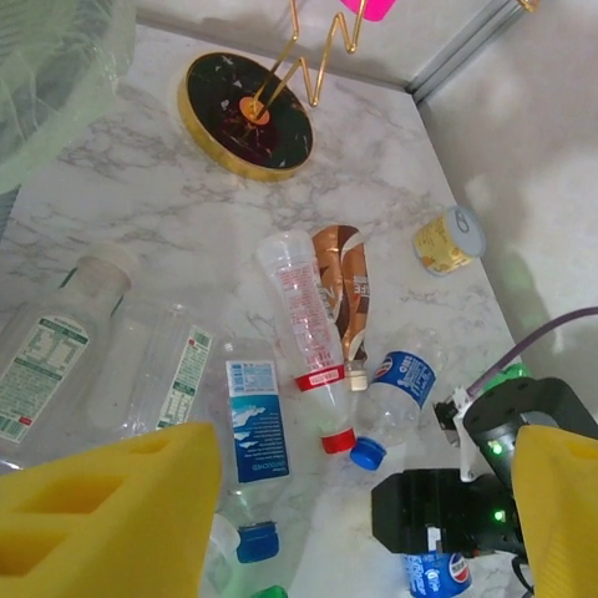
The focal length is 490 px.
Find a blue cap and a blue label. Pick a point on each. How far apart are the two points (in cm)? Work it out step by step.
Blue cap: pixel (368, 454), depth ~ 44.6 cm
Blue label: pixel (404, 370), depth ~ 48.1 cm
Offset across the image ~ 8.0 cm
Depth offset = 48.1 - 44.6 = 3.5 cm
Distance = sqrt(offset across the image**2 + depth offset**2) = sqrt(8.0**2 + 3.5**2) = 8.7 cm
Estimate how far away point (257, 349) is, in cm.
44.9
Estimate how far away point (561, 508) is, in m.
0.073
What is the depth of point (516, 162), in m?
0.753
